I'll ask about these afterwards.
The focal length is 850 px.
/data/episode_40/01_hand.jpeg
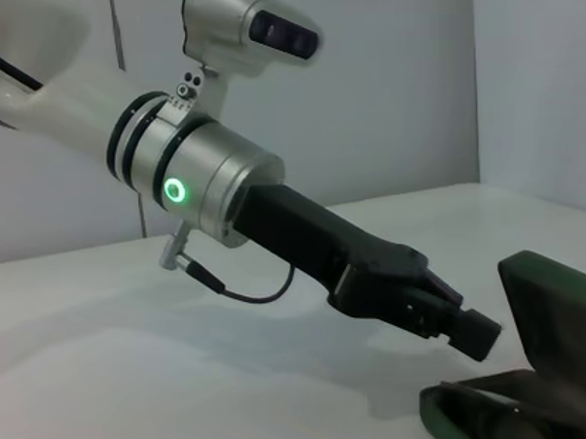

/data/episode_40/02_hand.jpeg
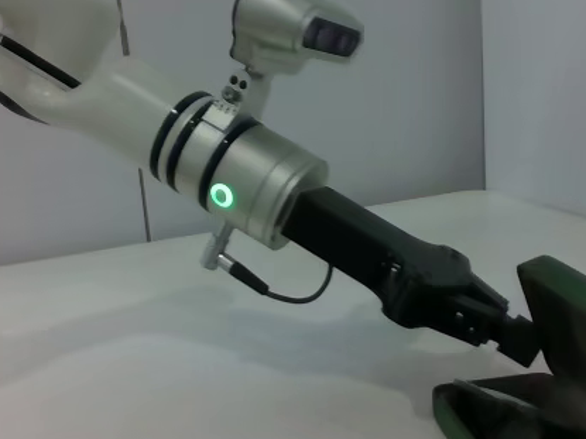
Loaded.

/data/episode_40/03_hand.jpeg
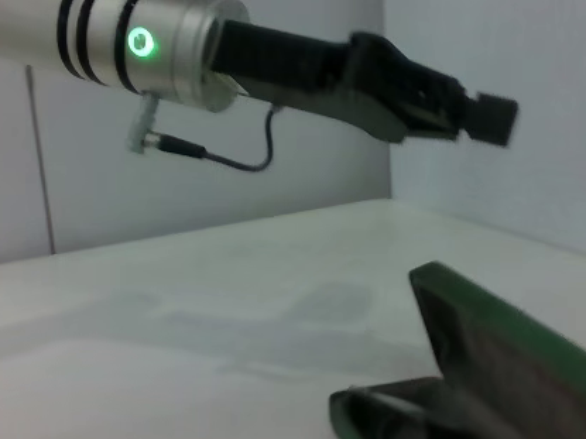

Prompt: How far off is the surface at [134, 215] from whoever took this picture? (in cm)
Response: 89.6 centimeters.

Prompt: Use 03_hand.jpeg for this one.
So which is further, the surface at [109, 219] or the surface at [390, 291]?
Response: The surface at [109, 219].

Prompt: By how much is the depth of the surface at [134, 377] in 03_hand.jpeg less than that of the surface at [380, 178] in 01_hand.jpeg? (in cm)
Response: 40.6 centimeters.

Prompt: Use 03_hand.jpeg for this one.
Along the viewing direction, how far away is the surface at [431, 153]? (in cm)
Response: 93.6 centimeters.

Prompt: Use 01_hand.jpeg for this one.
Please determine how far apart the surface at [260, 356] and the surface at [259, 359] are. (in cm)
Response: 0.5 centimeters.

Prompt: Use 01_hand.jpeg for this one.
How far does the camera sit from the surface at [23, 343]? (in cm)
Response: 62.9 centimeters.

